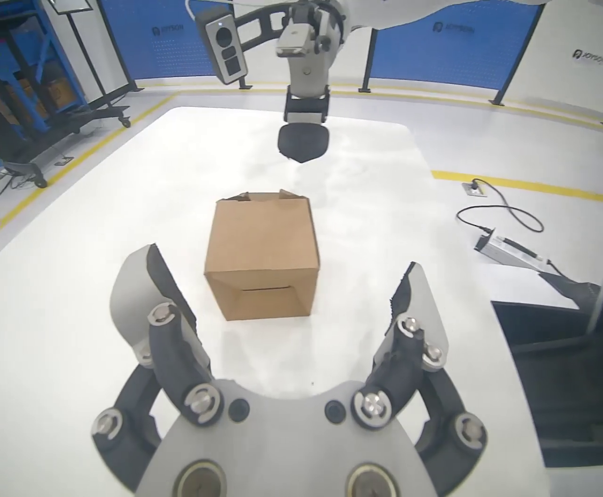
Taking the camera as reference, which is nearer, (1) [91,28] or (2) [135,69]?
(1) [91,28]

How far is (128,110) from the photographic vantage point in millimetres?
2350

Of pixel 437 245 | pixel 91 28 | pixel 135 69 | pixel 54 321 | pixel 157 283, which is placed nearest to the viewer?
pixel 157 283

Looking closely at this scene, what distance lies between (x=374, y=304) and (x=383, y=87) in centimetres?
318.2

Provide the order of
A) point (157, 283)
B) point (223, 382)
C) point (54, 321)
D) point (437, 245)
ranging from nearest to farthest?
point (223, 382) → point (157, 283) → point (54, 321) → point (437, 245)

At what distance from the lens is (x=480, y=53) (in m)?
2.06

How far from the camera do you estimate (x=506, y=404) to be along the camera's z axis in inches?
6.60

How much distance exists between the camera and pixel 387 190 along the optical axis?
0.36 m

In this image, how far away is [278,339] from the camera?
7.99 inches

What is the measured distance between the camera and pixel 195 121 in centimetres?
51.2

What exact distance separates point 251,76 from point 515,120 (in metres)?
2.89

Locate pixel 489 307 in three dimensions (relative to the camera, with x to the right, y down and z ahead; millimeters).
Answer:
(212, 57, 226)

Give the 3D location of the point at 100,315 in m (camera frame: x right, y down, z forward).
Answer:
(-0.185, 0.061, 0.213)

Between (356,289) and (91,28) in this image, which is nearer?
(356,289)

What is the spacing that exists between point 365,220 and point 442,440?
275mm

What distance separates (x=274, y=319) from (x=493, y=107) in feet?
11.38

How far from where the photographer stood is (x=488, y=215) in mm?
1186

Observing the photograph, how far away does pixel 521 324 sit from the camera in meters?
0.47

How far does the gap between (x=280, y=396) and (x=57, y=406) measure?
180mm

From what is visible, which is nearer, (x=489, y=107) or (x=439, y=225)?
(x=439, y=225)

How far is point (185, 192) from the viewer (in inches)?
13.47

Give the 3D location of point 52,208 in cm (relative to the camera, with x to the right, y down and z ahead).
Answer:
(-35.3, -6.6, 31.4)

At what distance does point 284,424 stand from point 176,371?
3.6 centimetres
